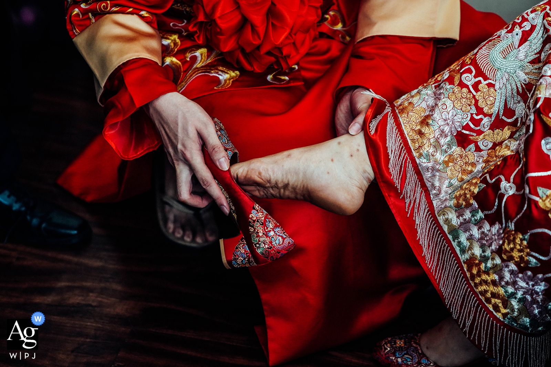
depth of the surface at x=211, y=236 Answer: about 43.5 inches
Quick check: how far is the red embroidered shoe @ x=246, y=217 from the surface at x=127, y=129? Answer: about 9.7 inches
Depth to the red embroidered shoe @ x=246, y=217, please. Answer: about 31.0 inches
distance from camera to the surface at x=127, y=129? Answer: about 34.8 inches
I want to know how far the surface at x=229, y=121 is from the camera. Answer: about 34.1 inches
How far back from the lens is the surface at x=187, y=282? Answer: about 41.1 inches
